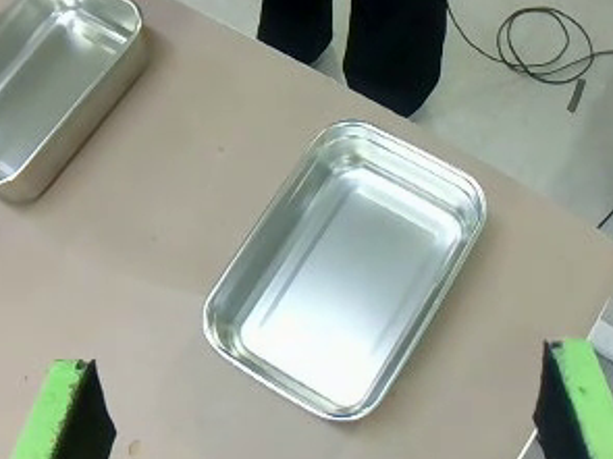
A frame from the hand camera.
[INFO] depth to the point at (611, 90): 158.0 cm
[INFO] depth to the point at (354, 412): 47.2 cm
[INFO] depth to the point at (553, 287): 51.6 cm
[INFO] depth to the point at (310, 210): 53.7 cm
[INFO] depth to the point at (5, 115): 59.5 cm
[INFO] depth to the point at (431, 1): 114.6 cm
